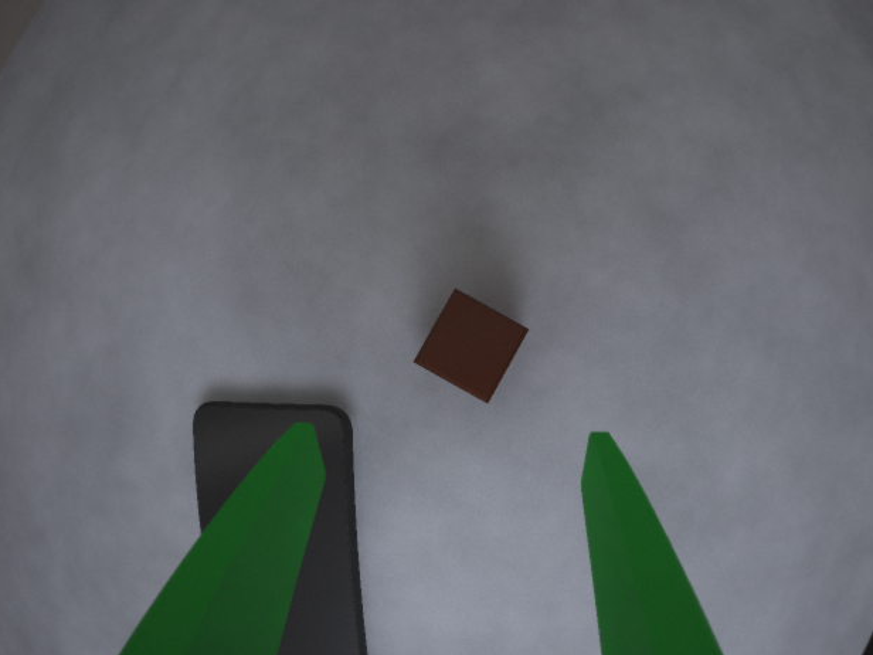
- in-plane offset from the tool axis to the phone seen at (332, 546): 2.0 inches left, 2.7 inches down
- in-plane offset from the tool axis to point (23, 529): 9.8 inches left, 3.6 inches down
- in-plane offset from the tool axis to point (417, 281): 0.8 inches left, 0.4 inches up
- in-plane offset from the tool axis to point (81, 152): 8.3 inches left, 3.2 inches up
- hand-frame displacement to the block seen at (471, 345): 0.1 inches right, 0.1 inches up, 1.9 inches forward
- the phone seen at (332, 546) distance from lens: 6.6 inches
